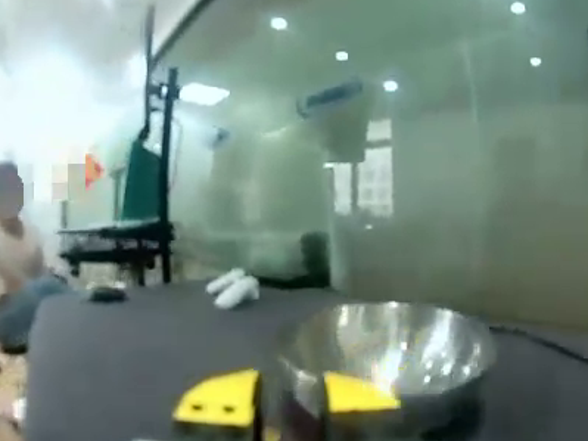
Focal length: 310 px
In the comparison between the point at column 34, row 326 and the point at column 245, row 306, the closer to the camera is the point at column 34, row 326.
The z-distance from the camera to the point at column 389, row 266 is 70.3 cm.
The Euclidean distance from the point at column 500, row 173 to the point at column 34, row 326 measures 91.1 cm.
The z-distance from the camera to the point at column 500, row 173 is 49.2 cm.
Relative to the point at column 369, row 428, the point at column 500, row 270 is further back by 42.9 cm.
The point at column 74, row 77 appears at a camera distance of 221.8 cm.
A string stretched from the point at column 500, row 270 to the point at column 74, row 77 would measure 340.4 cm.
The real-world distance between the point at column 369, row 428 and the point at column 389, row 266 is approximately 66.9 cm.
